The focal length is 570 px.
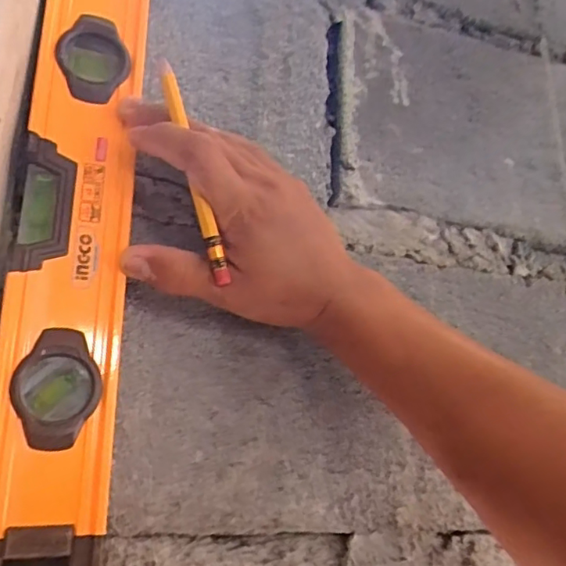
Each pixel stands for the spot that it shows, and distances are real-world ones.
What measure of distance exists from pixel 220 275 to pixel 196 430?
0.319 ft

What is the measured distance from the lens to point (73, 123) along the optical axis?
333 mm

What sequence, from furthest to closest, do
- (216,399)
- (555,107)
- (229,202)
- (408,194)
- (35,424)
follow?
(555,107)
(408,194)
(216,399)
(229,202)
(35,424)

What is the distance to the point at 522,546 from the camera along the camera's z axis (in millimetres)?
259

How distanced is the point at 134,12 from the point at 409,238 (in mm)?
246

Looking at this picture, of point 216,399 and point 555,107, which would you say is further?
point 555,107

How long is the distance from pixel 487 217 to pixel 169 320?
0.272m

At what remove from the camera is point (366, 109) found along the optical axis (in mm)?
451

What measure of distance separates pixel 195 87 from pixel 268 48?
73mm

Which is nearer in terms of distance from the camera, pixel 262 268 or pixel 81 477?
pixel 81 477

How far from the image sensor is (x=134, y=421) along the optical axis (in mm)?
327

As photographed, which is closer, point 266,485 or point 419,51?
point 266,485

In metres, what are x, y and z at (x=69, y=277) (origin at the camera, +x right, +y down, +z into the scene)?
(-0.115, -0.003, 0.309)

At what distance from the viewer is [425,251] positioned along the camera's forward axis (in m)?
0.440

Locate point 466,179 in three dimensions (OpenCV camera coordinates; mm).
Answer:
(149, -84, 465)

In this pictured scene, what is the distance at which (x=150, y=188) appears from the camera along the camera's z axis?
1.209ft

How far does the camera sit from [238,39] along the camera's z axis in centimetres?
42.3

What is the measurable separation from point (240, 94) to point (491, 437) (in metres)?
0.280

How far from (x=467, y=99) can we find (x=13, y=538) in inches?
17.80

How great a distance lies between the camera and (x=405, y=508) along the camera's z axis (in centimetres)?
36.8

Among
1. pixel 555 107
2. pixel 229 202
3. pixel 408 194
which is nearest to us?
pixel 229 202

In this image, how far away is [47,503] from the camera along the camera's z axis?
277 mm

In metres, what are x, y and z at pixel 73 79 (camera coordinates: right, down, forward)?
(-0.125, -0.121, 0.340)
